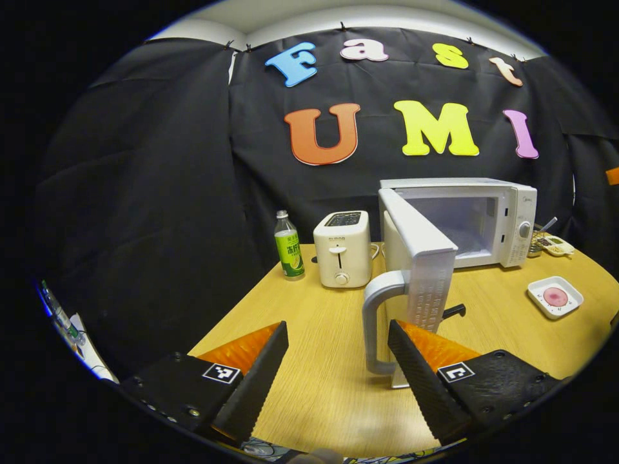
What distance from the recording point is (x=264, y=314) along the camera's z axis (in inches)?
15.54

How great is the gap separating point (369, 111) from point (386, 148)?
0.193m

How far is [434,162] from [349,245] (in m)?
0.581

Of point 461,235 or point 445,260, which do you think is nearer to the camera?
point 445,260

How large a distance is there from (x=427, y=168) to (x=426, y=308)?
754 mm

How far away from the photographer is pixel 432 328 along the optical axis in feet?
0.395

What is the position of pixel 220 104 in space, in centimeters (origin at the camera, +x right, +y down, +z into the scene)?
(-41.8, -62.0, 67.6)

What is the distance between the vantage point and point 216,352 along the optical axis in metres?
0.091

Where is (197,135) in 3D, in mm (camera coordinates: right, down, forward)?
(-454, -419, 633)

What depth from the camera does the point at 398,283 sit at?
0.441 ft

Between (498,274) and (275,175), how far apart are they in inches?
33.37

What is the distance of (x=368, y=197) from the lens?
2.458 feet

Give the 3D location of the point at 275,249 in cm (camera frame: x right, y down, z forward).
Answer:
(-15.4, 8.5, 90.0)

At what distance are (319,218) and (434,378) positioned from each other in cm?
76.5

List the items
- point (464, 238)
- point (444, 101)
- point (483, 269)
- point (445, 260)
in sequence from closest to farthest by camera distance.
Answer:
point (445, 260) → point (483, 269) → point (464, 238) → point (444, 101)

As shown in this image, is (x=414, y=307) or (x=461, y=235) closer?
(x=414, y=307)

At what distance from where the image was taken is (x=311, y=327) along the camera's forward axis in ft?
1.129

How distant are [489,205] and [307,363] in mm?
567

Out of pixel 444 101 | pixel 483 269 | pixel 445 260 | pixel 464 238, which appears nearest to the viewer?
pixel 445 260

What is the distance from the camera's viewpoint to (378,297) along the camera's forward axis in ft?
0.459

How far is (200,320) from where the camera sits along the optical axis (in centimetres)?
66.9

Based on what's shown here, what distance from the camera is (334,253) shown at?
16.90 inches
